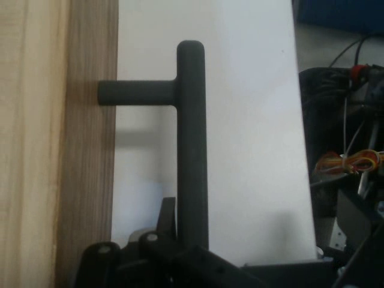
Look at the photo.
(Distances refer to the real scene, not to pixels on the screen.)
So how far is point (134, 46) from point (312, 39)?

In the real scene, point (134, 46) and point (312, 39) are separated by 50.3 centimetres, point to point.

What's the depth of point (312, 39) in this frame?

The distance from the camera to point (312, 39) comes out to 68.2 centimetres.

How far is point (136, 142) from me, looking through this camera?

The range from the camera to point (136, 142) is 25.8 centimetres.

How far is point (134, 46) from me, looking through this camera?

The range from the camera to point (134, 46) is 27.4 centimetres.

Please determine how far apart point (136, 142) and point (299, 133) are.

The distance of point (136, 142) from point (299, 133) is about 11.8 centimetres.

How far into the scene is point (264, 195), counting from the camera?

Seen from the camera, point (264, 195) lies at a depth of 25.2 centimetres.

